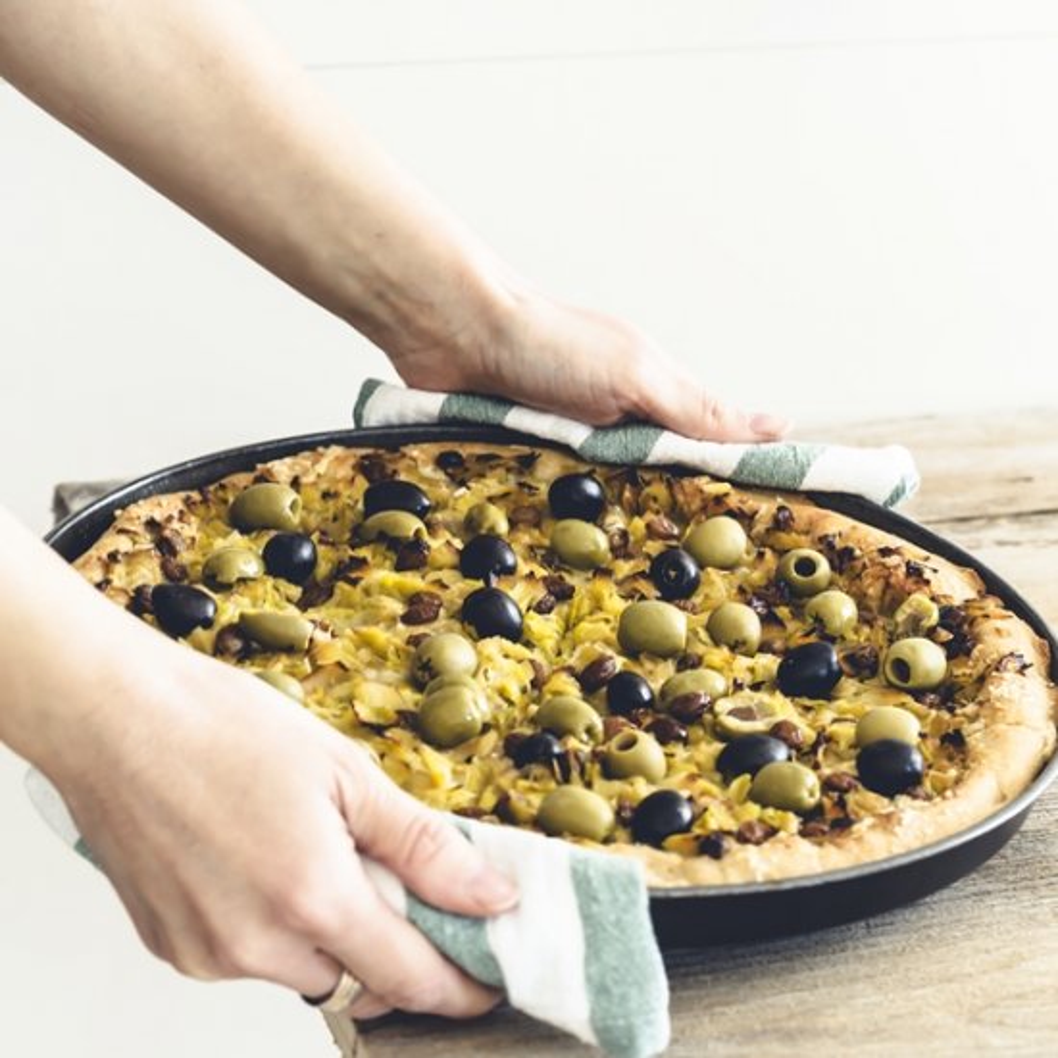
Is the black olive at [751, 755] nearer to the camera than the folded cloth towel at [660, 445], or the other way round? The black olive
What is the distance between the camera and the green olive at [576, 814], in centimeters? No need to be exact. 81 cm
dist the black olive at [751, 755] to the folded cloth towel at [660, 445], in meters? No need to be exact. 0.19 m
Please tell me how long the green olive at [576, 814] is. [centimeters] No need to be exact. 2 cm
